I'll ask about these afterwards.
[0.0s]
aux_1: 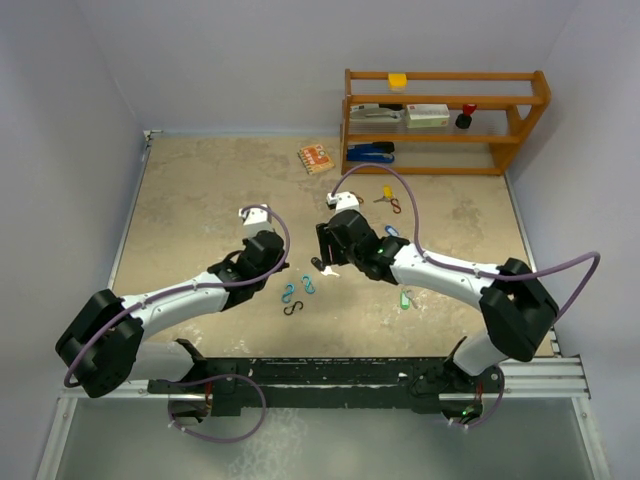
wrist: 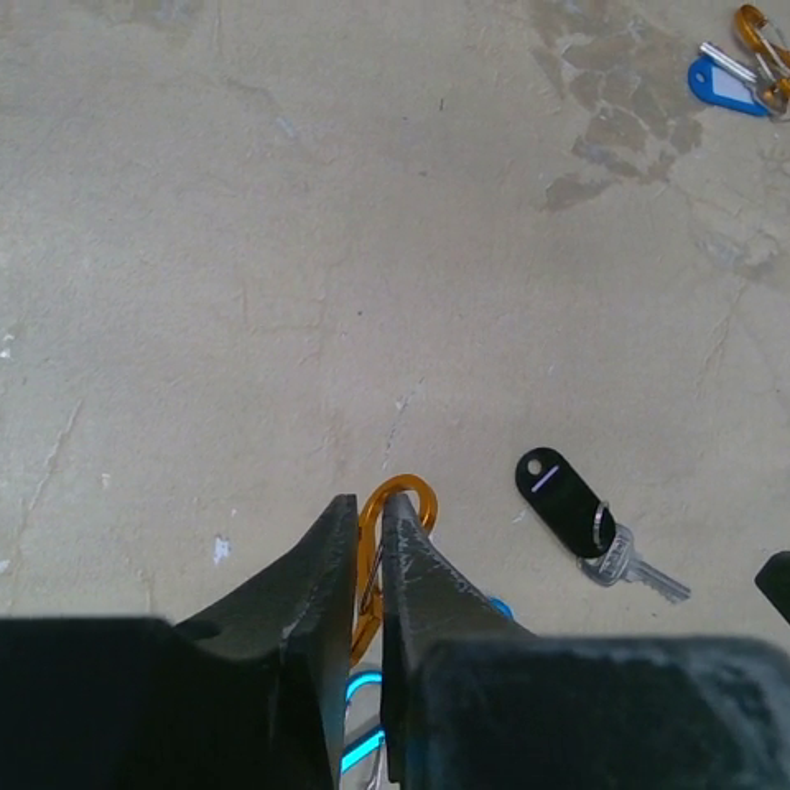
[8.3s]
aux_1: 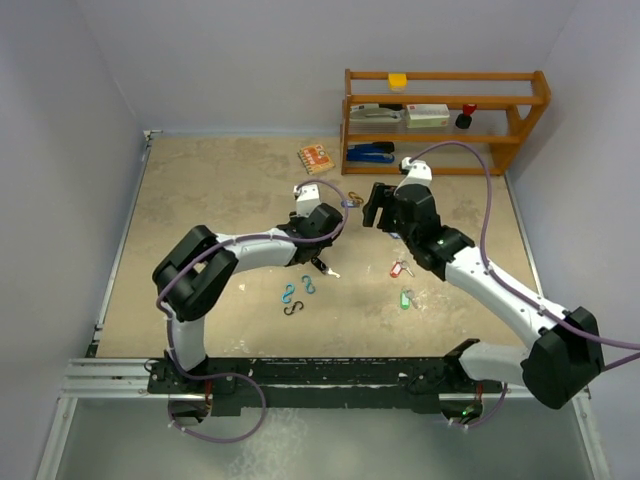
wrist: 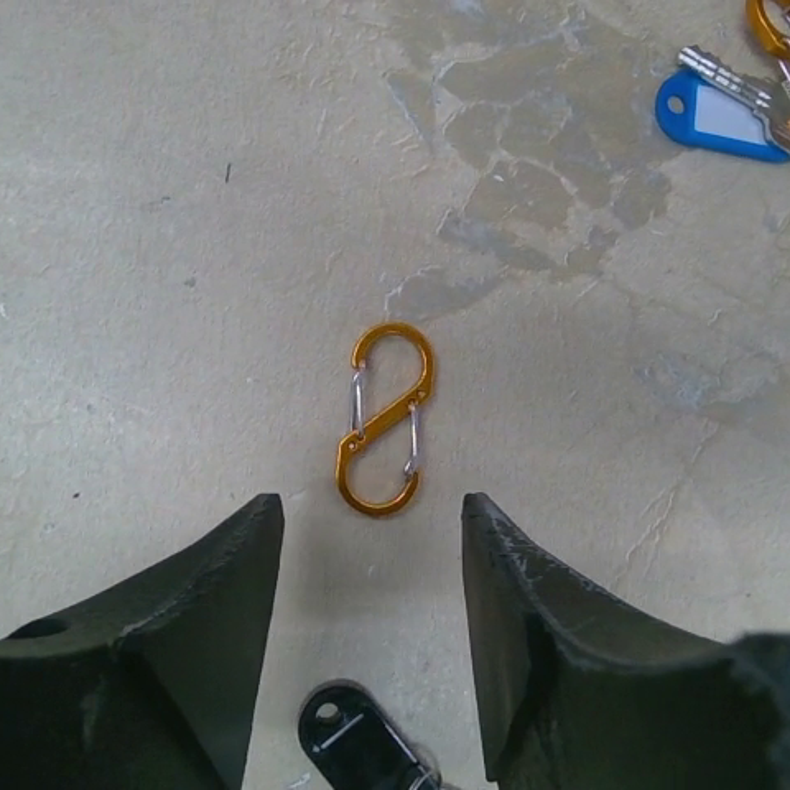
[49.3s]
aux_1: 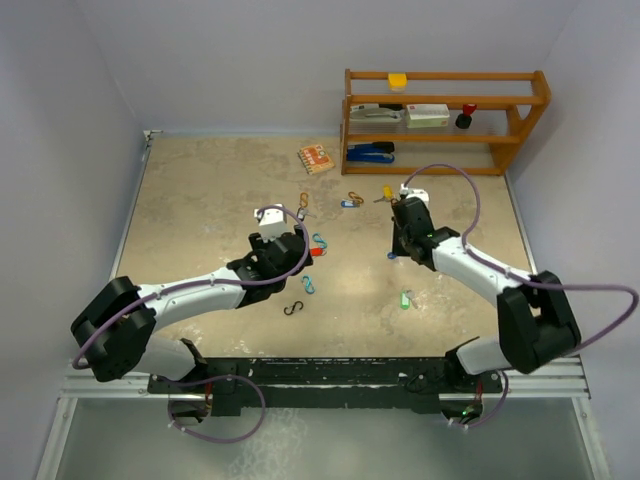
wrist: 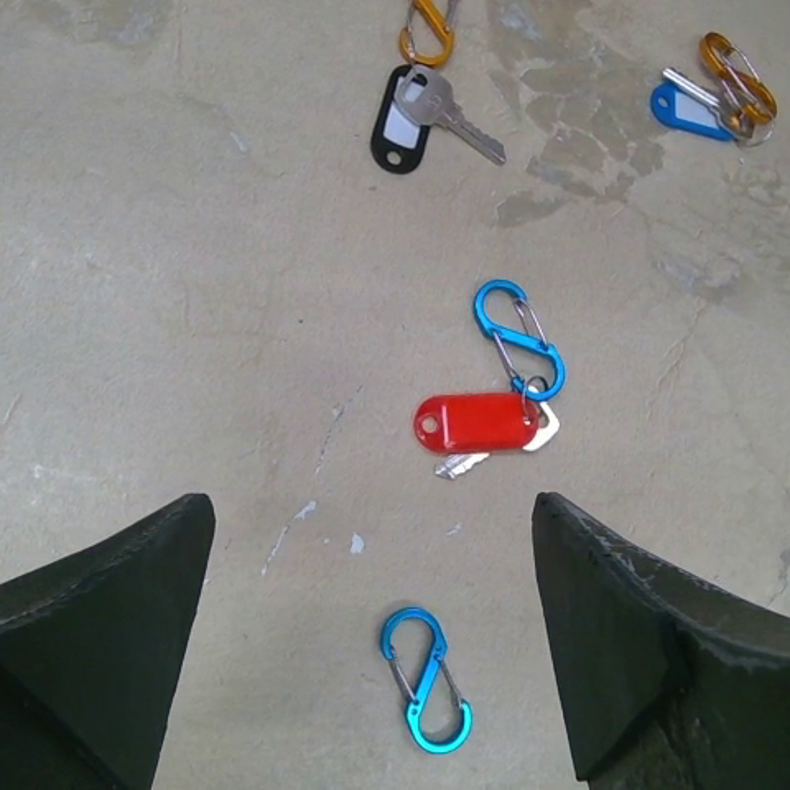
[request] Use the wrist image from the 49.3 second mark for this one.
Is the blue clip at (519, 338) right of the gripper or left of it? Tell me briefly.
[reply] Right, judging by the image.
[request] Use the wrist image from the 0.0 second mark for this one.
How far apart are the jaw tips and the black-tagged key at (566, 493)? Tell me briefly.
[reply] 11.9 cm.
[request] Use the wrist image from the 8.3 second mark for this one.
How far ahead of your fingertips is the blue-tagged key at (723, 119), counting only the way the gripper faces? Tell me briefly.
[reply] The blue-tagged key at (723, 119): 10.5 cm.
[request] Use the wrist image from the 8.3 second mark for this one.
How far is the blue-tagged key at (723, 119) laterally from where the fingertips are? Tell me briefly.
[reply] 10.3 cm to the right, roughly.
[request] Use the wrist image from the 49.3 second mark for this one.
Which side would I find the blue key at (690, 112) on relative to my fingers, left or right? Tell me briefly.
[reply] Right!
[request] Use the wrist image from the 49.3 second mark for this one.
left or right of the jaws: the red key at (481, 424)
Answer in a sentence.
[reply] I'm going with right.
